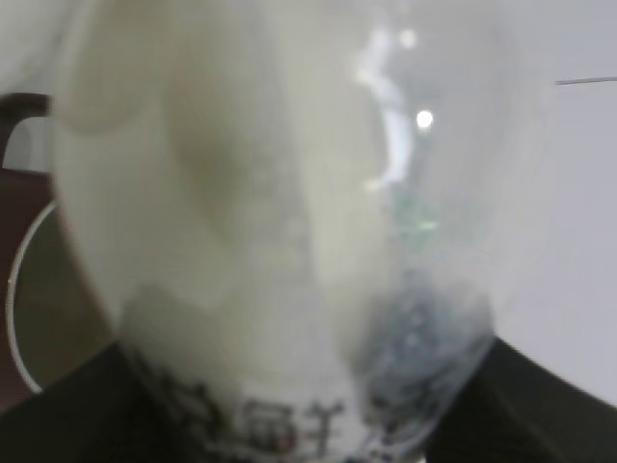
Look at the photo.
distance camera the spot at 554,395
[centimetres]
7.2 centimetres.
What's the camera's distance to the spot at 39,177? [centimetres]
Estimated at 14.6 centimetres.
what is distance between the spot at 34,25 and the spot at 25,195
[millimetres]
Close to 133 millimetres.
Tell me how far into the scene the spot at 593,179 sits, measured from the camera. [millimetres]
About 328 millimetres from the camera.
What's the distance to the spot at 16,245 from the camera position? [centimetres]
12.9 centimetres.
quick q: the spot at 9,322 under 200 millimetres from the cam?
yes
